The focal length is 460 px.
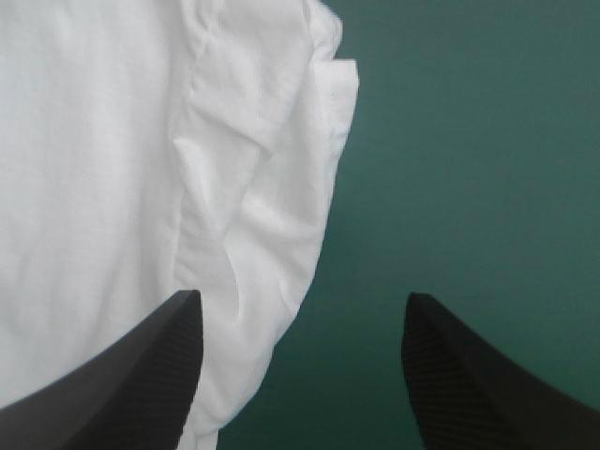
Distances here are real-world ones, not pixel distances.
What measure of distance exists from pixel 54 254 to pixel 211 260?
74 mm

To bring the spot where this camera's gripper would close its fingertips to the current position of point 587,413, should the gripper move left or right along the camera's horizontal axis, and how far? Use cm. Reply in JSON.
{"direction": "right", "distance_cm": 4.2}

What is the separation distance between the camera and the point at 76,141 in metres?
0.216

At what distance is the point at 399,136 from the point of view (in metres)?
0.232

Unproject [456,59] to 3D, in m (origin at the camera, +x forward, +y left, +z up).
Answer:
(0.234, -0.079, 0.072)

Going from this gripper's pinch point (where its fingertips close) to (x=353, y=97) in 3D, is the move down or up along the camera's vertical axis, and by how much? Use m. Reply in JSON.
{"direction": "up", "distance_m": 0.080}

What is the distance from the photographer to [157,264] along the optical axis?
8.47 inches

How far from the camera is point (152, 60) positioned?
0.217 m

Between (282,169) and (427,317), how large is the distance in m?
0.121

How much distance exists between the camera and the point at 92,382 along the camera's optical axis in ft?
0.251

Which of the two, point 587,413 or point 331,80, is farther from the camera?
point 331,80

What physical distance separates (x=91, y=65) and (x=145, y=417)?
181 millimetres

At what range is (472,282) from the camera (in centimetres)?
23.6

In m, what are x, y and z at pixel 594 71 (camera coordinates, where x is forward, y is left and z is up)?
(0.240, -0.152, 0.068)

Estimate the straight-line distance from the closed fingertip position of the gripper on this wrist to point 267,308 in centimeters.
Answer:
9.4

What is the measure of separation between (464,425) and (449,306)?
0.523 ft

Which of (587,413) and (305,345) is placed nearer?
(587,413)

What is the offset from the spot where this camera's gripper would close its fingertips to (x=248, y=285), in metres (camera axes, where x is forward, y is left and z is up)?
(0.092, 0.025, -0.006)

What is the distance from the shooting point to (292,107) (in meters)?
0.206

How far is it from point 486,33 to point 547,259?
119 mm

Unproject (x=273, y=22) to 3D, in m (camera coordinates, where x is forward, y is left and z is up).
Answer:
(0.207, 0.011, 0.080)

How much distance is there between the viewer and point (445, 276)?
23.5cm

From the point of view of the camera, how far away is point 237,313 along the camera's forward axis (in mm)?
210

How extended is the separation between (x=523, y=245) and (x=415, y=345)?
0.507 feet
